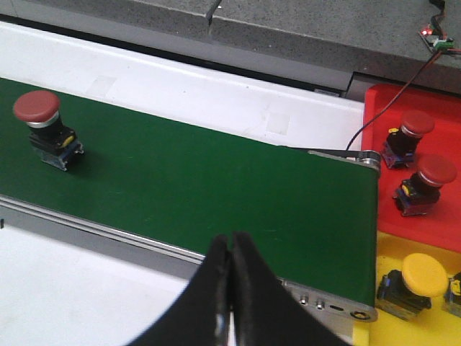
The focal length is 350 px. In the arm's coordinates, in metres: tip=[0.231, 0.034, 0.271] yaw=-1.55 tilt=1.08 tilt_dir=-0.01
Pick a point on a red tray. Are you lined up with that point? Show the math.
Red tray: pixel (437, 228)
Where the gripper would land if it went straight down: below the picture
Error right in the picture ≈ 0.246 m
Error up in the picture ≈ 0.161 m
Picture right, in the arm's axes = (cos(yaw), sin(yaw)) = (cos(-1.55), sin(-1.55)) = (0.021, -1.000)
Picture up, in the arm's axes = (-sin(yaw), cos(yaw)) = (1.000, 0.021)
Move = error right × picture right + error up × picture up = 0.246 × (0.021, -1.000) + 0.161 × (1.000, 0.021) = (0.166, -0.243) m
Goal = tip + move = (0.231, 0.034) + (0.166, -0.243) = (0.397, -0.209) m
Length of the move = √(0.166² + (-0.243)²) = 0.294 m
Lined up (within 0.02 m)? 0.294 ≥ 0.02, so no
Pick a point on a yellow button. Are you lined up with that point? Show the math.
Yellow button: pixel (425, 275)
Where the gripper would land if it went straight down: below the picture
Error right in the picture ≈ 0.169 m
Error up in the picture ≈ 0.074 m
Picture right, in the arm's axes = (cos(yaw), sin(yaw)) = (cos(-1.55), sin(-1.55)) = (0.021, -1.000)
Picture up, in the arm's axes = (-sin(yaw), cos(yaw)) = (1.000, 0.021)
Move = error right × picture right + error up × picture up = 0.169 × (0.021, -1.000) + 0.074 × (1.000, 0.021) = (0.078, -0.167) m
Goal = tip + move = (0.231, 0.034) + (0.078, -0.167) = (0.309, -0.133) m
Length of the move = √(0.078² + (-0.167)²) = 0.184 m
Lined up (within 0.02 m)? 0.184 ≥ 0.02, so no
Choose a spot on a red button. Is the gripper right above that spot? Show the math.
Red button: pixel (37, 106)
Where the gripper would land if it went straight down: below the picture
Error right in the picture ≈ -0.167 m
Error up in the picture ≈ 0.196 m
Picture right, in the arm's axes = (cos(yaw), sin(yaw)) = (cos(-1.55), sin(-1.55)) = (0.021, -1.000)
Picture up, in the arm's axes = (-sin(yaw), cos(yaw)) = (1.000, 0.021)
Move = error right × picture right + error up × picture up = -0.167 × (0.021, -1.000) + 0.196 × (1.000, 0.021) = (0.192, 0.171) m
Goal = tip + move = (0.231, 0.034) + (0.192, 0.171) = (0.423, 0.205) m
Length of the move = √(0.192² + 0.171²) = 0.257 m
Lined up (within 0.02 m)? 0.257 ≥ 0.02, so no
